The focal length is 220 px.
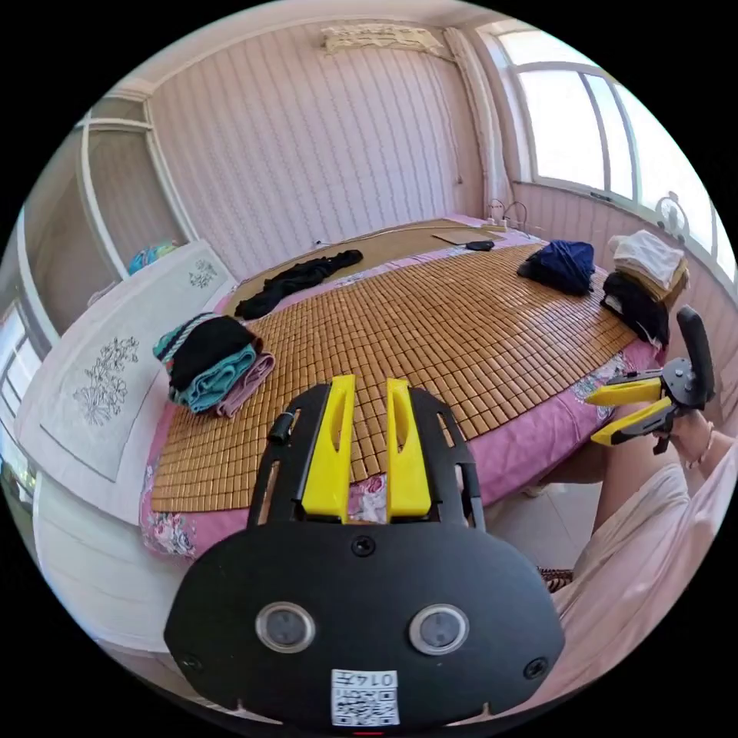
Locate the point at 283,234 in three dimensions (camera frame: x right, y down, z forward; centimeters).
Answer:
(-82.9, -132.3, 167.3)

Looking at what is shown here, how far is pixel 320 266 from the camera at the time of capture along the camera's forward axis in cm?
122.5

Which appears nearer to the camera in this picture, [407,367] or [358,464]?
[358,464]

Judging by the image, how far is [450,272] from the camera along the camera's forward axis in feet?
2.99

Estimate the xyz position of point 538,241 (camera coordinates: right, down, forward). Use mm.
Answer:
(1201, -967, 1092)

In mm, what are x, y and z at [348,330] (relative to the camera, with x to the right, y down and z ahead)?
(-81, -156, 746)

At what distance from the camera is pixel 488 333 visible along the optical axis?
1.934 feet

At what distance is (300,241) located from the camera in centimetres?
176.9

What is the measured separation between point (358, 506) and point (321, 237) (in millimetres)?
2183

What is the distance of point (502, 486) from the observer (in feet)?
1.12

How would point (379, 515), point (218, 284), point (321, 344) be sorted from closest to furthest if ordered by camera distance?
point (379, 515) < point (321, 344) < point (218, 284)

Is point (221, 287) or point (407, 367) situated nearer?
point (407, 367)

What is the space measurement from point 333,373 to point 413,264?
2.696 feet

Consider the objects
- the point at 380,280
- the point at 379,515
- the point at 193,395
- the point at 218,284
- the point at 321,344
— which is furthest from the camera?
the point at 218,284

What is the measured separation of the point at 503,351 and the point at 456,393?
20.4 cm

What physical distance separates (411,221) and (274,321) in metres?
1.84

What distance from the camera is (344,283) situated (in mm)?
1080

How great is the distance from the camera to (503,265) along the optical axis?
0.88m

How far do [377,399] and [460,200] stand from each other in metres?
2.51

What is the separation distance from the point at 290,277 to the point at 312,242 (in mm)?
878

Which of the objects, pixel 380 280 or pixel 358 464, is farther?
pixel 380 280

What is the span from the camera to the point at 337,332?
0.75 metres

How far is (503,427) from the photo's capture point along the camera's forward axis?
394 mm
